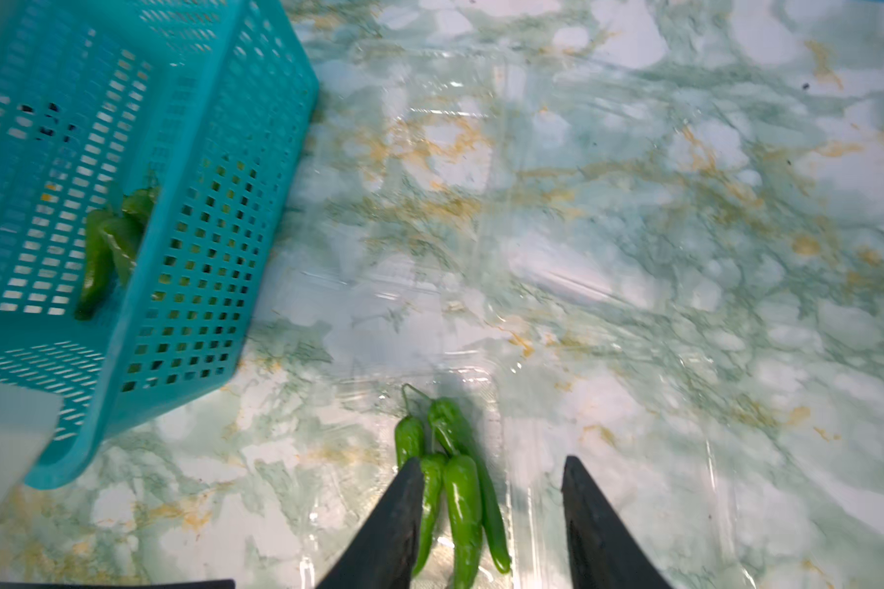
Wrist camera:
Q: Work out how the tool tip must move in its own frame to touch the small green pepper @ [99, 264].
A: 0.352 meters to the left, 0.028 meters down and 0.214 meters forward.
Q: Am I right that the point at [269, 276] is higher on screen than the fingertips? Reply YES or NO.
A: YES.
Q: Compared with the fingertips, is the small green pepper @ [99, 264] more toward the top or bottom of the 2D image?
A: Top.
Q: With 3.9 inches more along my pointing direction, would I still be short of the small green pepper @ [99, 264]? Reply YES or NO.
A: YES.
